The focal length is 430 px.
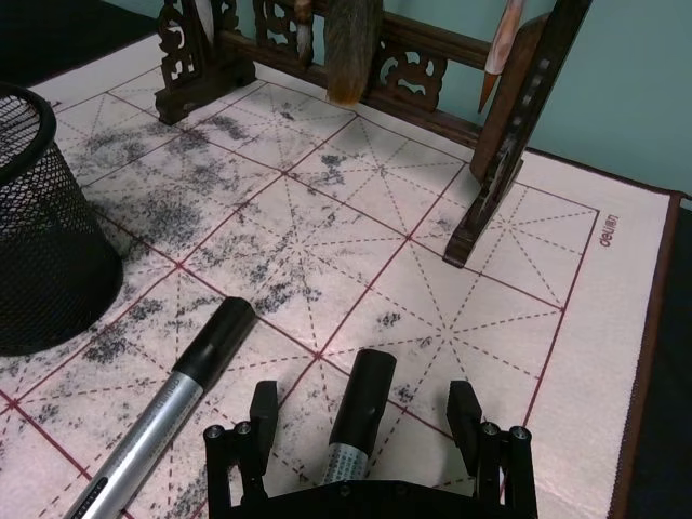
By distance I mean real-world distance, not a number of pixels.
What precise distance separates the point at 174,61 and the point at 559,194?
301mm

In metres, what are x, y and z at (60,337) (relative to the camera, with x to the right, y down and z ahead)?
(-0.141, 0.039, 0.210)

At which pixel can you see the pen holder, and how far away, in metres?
[34,227], 0.173 metres

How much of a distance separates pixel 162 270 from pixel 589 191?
29.4cm

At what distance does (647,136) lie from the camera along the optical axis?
30.1cm

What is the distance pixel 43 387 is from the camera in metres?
0.197

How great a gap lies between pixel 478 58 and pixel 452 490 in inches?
8.15

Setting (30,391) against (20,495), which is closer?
(20,495)

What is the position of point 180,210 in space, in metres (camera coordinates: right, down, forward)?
(-0.105, -0.032, 0.274)

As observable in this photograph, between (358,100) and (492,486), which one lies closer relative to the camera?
(492,486)

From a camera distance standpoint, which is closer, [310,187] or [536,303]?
[536,303]

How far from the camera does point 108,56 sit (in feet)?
1.332

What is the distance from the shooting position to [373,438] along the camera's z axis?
0.590 ft

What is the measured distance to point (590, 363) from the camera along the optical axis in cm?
21.7

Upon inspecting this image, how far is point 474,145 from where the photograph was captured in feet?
0.825

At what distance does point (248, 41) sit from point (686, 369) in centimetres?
33.8

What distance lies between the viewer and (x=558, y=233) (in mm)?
278

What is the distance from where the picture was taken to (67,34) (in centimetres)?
43.4
